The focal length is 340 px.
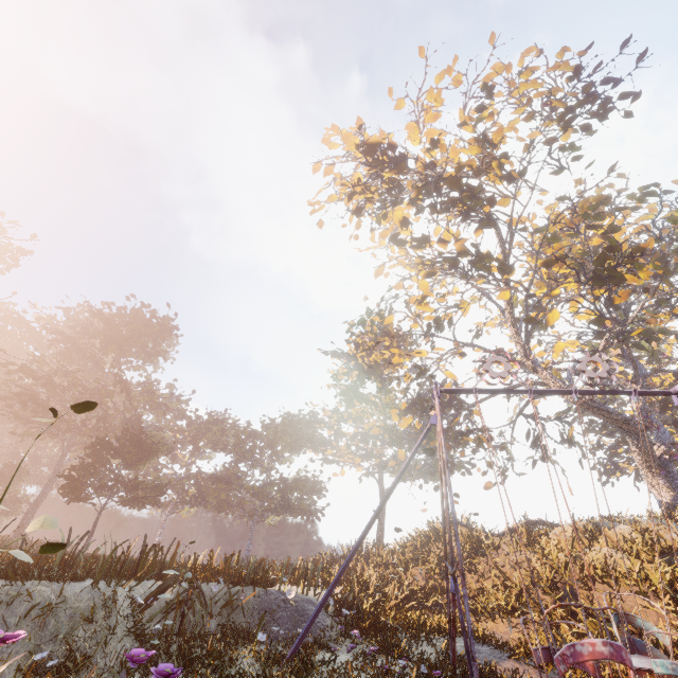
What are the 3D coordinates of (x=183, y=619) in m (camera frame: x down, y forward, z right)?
(7.17, 8.67, -3.97)

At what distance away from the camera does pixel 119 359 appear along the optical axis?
136 ft

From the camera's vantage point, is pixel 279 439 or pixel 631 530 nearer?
pixel 631 530

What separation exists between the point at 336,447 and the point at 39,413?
30.8 metres

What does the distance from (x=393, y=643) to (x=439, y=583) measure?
9.75m

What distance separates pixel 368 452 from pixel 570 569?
26062 mm

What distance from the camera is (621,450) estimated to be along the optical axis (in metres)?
41.5

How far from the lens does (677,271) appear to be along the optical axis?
98.2 feet

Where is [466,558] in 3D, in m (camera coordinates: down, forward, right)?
(11.83, 18.25, 6.87)

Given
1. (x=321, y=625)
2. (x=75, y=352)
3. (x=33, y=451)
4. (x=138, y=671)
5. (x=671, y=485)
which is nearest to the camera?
(x=138, y=671)

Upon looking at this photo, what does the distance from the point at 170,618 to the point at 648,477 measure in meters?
26.8

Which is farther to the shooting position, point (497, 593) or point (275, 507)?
point (275, 507)

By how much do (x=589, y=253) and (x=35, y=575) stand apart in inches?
1207

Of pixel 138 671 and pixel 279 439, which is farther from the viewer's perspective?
pixel 279 439

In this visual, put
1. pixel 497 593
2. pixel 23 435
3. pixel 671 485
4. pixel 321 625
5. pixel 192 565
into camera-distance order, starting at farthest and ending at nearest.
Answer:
pixel 23 435
pixel 671 485
pixel 497 593
pixel 192 565
pixel 321 625

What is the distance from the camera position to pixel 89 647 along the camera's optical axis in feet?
19.5

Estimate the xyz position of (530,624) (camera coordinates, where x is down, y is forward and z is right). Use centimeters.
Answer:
(1099, 1305, 736)

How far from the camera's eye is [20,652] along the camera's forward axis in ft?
17.7

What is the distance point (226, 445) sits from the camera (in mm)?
46094

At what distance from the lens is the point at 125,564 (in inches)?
359

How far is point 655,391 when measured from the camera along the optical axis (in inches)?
341

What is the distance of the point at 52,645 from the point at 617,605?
1567 centimetres

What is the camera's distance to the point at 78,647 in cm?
551
